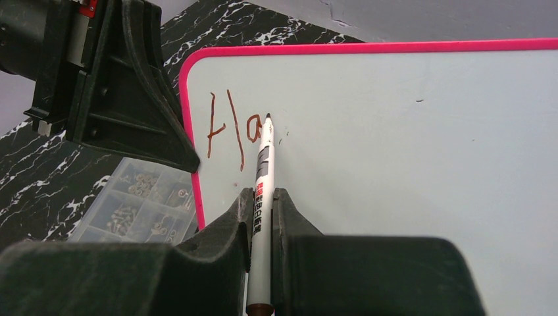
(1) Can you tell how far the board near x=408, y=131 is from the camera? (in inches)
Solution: 7.2
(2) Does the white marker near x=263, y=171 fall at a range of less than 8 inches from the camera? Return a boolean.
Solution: true
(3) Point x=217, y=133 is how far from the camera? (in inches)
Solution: 8.1
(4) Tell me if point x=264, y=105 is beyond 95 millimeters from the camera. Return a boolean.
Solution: true
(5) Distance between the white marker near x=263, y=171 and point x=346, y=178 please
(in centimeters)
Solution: 7.3
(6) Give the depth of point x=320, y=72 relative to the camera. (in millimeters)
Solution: 180
